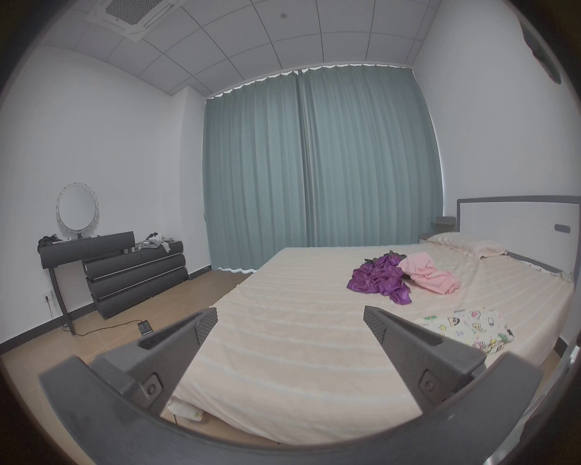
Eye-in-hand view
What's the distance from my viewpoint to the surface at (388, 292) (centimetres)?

56.6 cm

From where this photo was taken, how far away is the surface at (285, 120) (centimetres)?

175.8 cm

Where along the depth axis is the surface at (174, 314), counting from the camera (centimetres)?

108.6 cm

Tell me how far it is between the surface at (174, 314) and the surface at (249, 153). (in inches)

79.3 in

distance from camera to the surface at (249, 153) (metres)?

1.929 m

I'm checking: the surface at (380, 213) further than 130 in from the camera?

no

